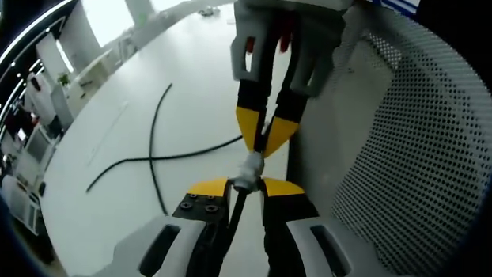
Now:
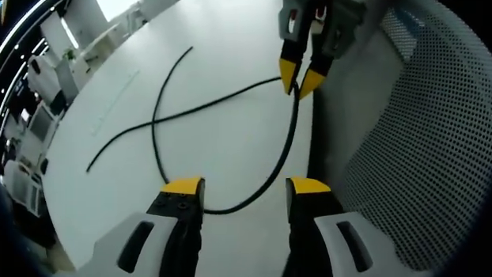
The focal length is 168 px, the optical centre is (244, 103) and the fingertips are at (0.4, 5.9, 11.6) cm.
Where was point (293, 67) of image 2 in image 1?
[255, 118]
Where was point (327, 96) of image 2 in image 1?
[305, 144]
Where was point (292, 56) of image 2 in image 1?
[253, 103]
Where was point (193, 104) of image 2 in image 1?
[186, 148]
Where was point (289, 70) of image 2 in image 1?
[250, 123]
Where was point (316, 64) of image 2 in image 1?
[283, 108]
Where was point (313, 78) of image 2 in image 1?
[283, 127]
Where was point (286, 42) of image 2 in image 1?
[243, 84]
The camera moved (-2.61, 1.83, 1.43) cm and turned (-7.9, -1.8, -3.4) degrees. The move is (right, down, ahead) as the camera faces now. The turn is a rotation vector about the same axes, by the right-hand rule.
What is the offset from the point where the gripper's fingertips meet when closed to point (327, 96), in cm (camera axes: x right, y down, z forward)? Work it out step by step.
Same point in image 1: (305, 144)
Lens distortion: too large to triangulate
Estimated depth ~ 27.4 cm
Right of the camera ~ 14.9 cm
Down from the camera ~ -1.2 cm
From the fingertips = (right, down, depth) - fingertips = (14.9, -1.2, 27.4) - (0.4, 5.9, 11.6) = (14.5, -7.1, 15.8) cm
Between the fingers? no
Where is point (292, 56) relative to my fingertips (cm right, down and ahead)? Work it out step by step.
Same point in image 1: (253, 103)
Lens distortion: too large to triangulate
Estimated depth ~ 17.1 cm
Right of the camera ~ 5.1 cm
Down from the camera ~ -5.1 cm
From the fingertips = (right, down, depth) - fingertips = (5.1, -5.1, 17.1) - (0.4, 5.9, 11.6) = (4.7, -11.0, 5.5) cm
Between the fingers? no
